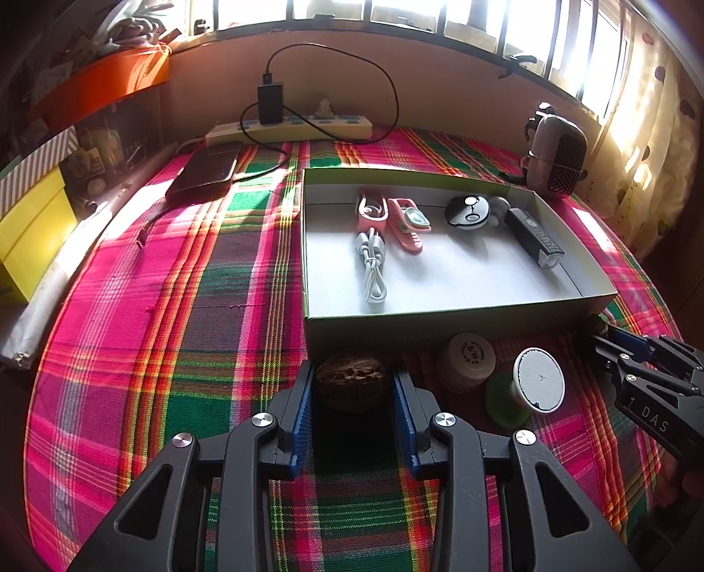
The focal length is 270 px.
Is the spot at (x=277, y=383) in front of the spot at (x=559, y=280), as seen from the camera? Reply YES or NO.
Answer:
YES
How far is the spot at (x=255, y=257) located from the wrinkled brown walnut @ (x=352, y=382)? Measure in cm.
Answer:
12.0 centimetres
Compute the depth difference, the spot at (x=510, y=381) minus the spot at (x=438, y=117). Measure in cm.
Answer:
-31.4 centimetres
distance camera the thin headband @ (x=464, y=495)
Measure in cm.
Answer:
can't see any thin headband
